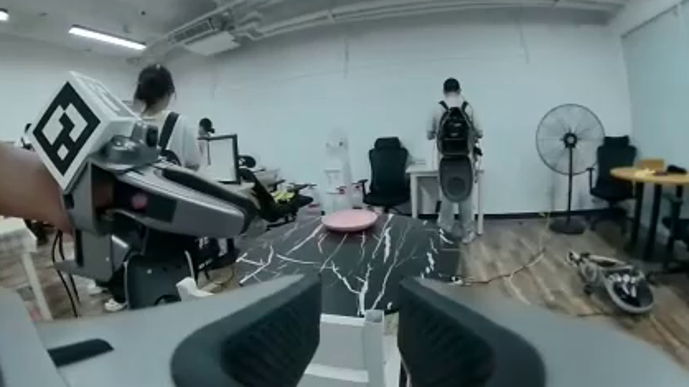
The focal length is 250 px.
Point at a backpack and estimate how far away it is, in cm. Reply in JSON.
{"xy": [457, 129], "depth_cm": 208.4}
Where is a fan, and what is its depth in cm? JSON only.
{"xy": [571, 135], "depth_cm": 222.6}
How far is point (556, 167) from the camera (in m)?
2.365
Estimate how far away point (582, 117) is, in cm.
217.9
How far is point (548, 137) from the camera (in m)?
2.399
